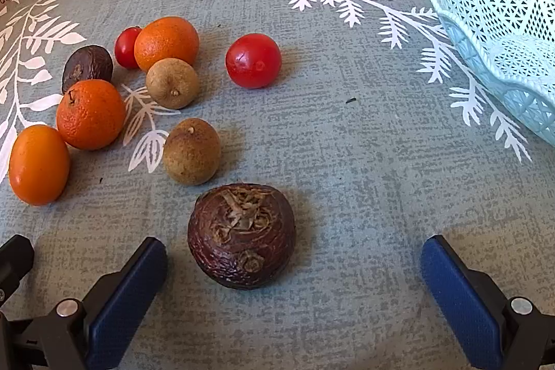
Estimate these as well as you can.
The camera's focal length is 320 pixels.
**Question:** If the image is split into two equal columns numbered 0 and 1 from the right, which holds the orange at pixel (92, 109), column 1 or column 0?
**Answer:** Column 1

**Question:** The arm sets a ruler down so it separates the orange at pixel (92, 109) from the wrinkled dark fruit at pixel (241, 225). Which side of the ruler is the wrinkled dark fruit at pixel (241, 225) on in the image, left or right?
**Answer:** Right

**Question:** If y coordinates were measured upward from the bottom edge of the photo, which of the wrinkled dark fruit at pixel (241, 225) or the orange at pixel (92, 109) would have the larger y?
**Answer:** The orange

